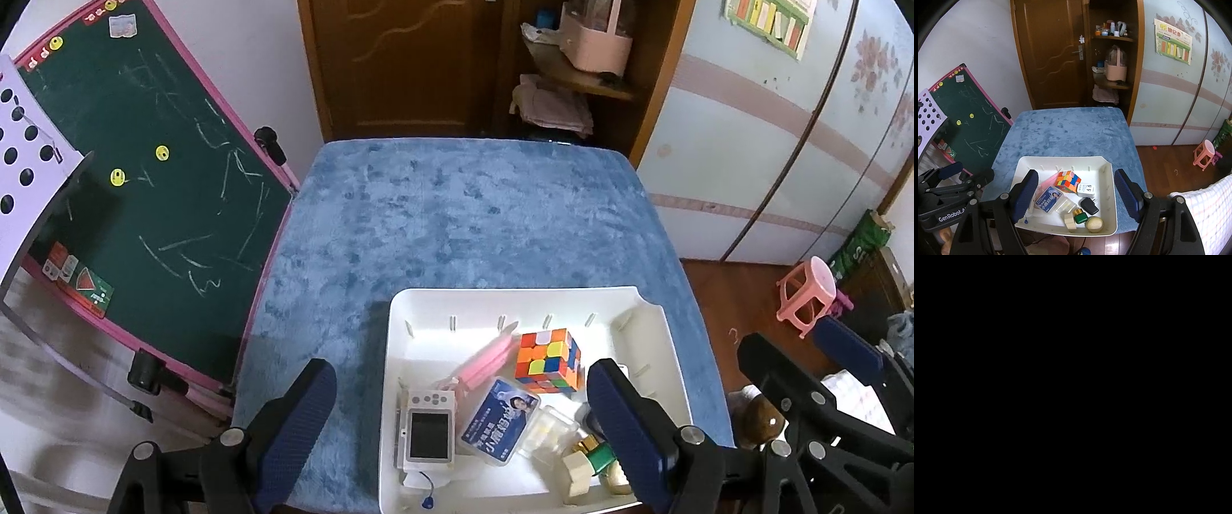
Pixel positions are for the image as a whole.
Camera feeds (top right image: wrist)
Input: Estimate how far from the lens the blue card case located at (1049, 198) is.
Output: Somewhere near 331 millimetres.
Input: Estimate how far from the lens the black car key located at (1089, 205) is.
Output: Somewhere near 309 millimetres.
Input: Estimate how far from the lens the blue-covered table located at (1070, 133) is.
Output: Somewhere near 540 millimetres.
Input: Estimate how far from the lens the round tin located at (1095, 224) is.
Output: Somewhere near 268 millimetres.
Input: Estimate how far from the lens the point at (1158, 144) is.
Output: Somewhere near 1133 millimetres.
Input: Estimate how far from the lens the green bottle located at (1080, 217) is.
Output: Somewhere near 282 millimetres.
